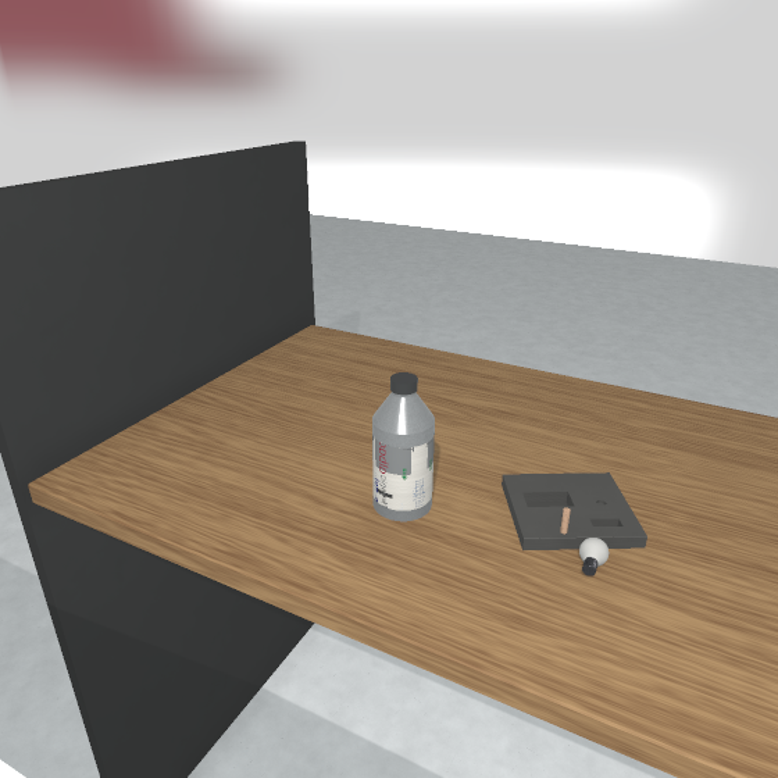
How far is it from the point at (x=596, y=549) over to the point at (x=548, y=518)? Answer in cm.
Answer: 7.2
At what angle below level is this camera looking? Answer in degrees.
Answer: 26
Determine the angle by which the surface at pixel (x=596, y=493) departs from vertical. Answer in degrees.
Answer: 89
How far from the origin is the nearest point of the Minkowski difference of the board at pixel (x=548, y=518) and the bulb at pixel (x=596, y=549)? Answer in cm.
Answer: 0.7
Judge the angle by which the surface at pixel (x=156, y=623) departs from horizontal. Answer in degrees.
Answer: 90
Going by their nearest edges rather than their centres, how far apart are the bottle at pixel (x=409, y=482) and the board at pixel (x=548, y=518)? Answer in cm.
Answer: 9.0
